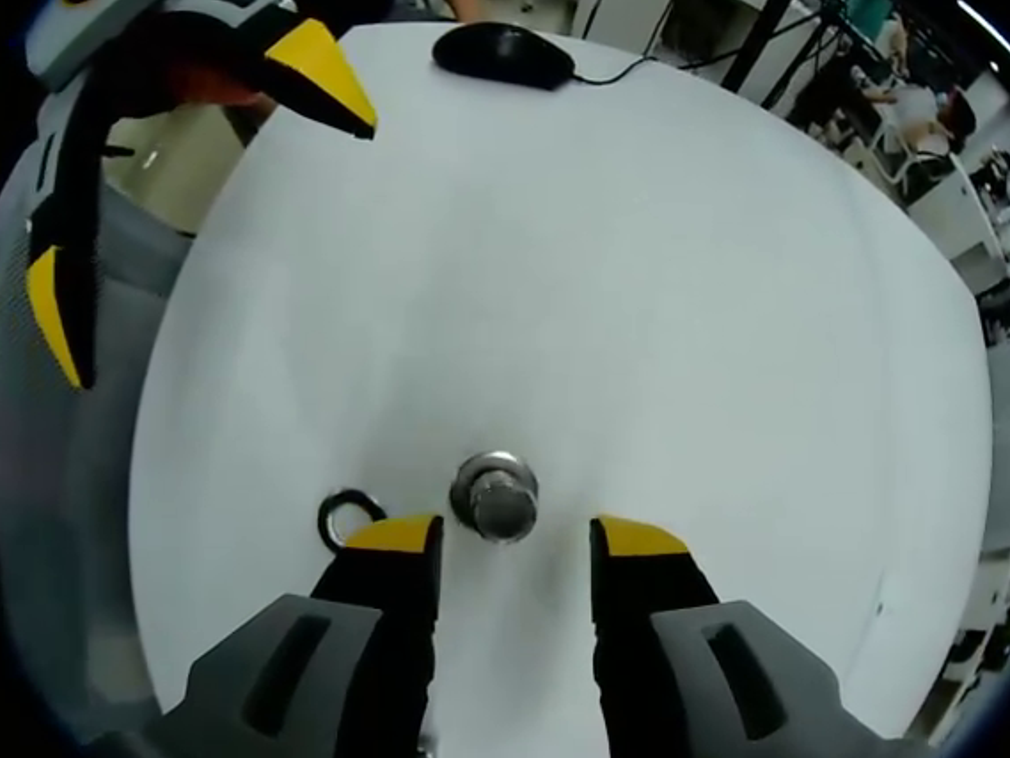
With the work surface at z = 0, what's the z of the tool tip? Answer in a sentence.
The drop is 3 centimetres.
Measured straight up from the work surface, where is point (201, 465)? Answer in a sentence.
Its height is 0 centimetres.
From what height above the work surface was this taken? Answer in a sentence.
The camera is at 17 centimetres.
